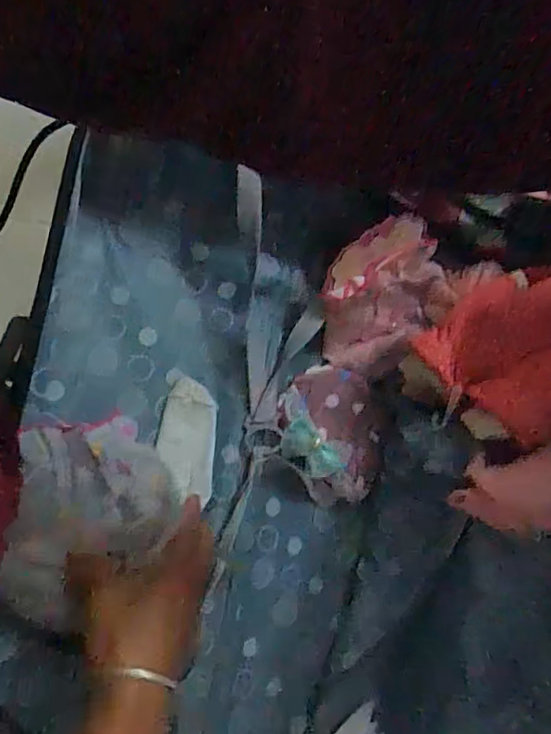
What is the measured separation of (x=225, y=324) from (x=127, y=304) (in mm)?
94

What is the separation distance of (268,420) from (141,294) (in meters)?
0.16

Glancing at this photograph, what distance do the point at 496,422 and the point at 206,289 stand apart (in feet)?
0.95

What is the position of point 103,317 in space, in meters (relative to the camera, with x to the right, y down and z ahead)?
(-0.150, -0.043, 0.467)

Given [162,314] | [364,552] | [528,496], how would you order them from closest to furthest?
[528,496]
[162,314]
[364,552]

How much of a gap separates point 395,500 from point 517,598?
141 millimetres

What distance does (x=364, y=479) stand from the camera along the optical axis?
21.14 inches

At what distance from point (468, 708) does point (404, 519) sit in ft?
0.58

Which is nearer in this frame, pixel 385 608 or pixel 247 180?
pixel 247 180

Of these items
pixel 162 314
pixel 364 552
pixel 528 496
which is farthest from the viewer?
pixel 364 552

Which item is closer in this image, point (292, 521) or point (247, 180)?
point (247, 180)

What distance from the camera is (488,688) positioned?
1.644ft

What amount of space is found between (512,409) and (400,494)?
145 millimetres

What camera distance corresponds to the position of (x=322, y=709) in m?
0.51

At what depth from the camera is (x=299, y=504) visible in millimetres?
541

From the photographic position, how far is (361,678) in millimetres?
519

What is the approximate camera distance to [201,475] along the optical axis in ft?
1.55

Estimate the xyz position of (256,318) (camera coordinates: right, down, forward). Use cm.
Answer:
(-1.8, -4.7, 52.0)

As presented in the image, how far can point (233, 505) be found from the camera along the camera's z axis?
0.48 m

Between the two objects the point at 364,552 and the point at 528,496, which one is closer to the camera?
the point at 528,496

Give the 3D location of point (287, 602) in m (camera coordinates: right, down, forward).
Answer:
(0.012, 0.232, 0.529)

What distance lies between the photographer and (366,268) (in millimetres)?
514

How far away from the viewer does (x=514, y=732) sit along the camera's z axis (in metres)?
0.48
